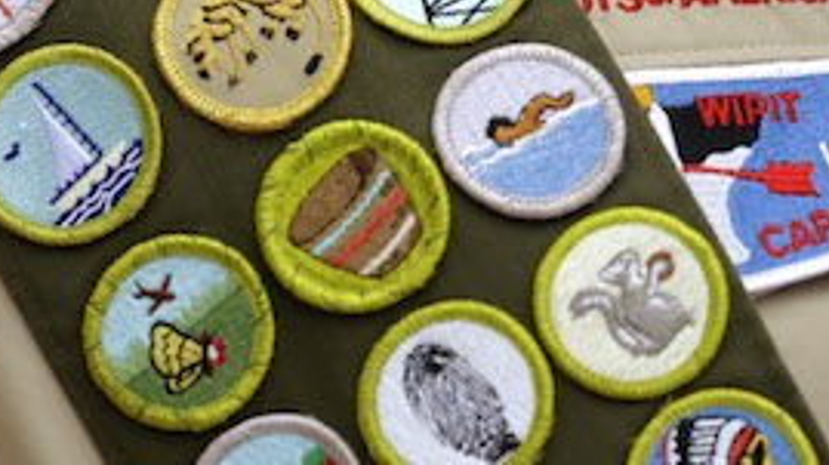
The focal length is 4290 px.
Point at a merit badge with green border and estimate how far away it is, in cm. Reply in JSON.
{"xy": [63, 146], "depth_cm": 81.1}
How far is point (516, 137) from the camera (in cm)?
83.7
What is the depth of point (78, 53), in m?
0.816
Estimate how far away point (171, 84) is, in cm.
81.5
